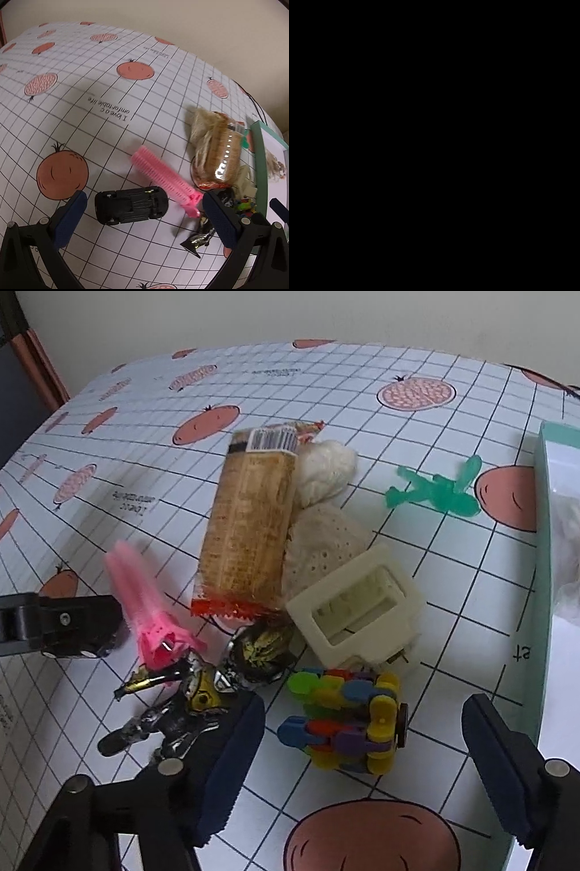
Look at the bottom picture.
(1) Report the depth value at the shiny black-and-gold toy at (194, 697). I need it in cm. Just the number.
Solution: 13.2
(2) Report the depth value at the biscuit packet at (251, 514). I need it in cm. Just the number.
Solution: 15.1
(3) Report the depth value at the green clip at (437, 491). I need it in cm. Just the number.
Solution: 18.1
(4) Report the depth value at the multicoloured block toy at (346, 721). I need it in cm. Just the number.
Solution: 11.1
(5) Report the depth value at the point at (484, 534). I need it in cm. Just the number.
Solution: 16.8
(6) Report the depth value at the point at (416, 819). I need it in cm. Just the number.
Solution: 10.8
